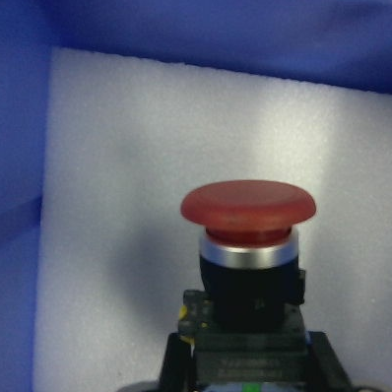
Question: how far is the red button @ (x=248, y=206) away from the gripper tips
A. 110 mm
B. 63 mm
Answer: B.

